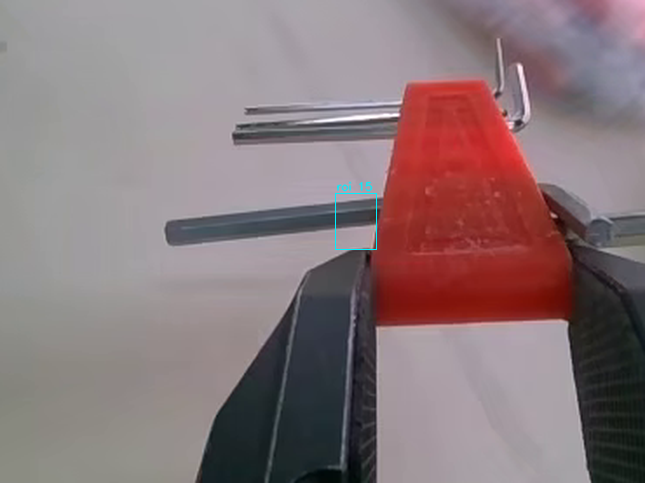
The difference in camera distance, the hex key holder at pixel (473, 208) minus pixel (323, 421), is 38 mm.
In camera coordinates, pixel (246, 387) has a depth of 68 mm.
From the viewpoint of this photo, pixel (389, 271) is 92 mm away.
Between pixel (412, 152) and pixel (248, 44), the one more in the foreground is pixel (412, 152).
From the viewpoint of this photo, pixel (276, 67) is 280 mm away.
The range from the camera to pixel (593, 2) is 397 mm.
